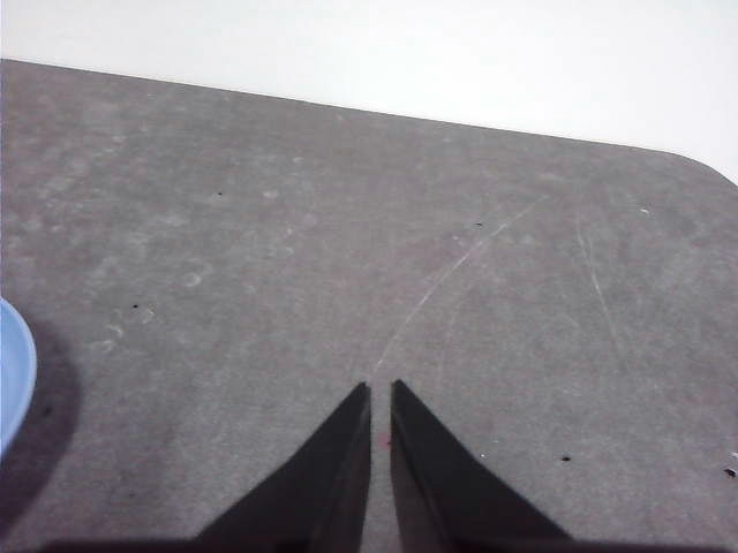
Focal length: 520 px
In which direction and by how much should the end effector translate sideways to align with the plate at (15, 375) (centimetres)? Positive means left.
Answer:
16.4
How far forward of the tool tip is the plate at (15, 375), along the tool axis (centimetres)?
Answer:
9.8
